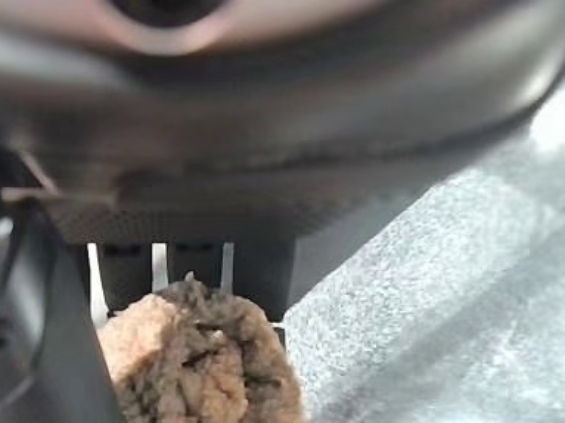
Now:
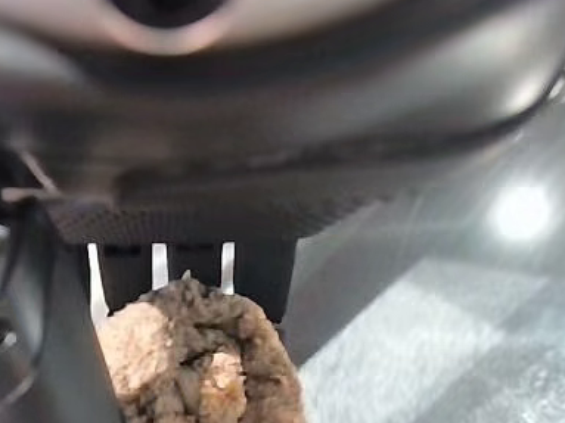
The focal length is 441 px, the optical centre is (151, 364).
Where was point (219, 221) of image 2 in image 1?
on the gripper
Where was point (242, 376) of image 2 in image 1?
moved
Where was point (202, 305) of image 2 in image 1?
moved
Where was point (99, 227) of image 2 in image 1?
on the gripper
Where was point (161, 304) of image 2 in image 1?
moved
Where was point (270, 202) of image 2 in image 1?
on the gripper
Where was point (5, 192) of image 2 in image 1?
on the gripper
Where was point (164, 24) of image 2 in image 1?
on the gripper
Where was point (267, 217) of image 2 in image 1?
on the gripper
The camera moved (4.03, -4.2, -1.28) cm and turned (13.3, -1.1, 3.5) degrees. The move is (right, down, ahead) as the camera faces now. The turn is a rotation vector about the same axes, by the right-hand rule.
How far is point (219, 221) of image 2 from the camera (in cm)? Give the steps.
Same point in image 1: it moves with the camera, so can't triangulate
Depth ≈ 7.2 cm
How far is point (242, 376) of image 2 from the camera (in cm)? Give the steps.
Same point in image 1: it moved, so can't triangulate
Depth ≈ 9.2 cm
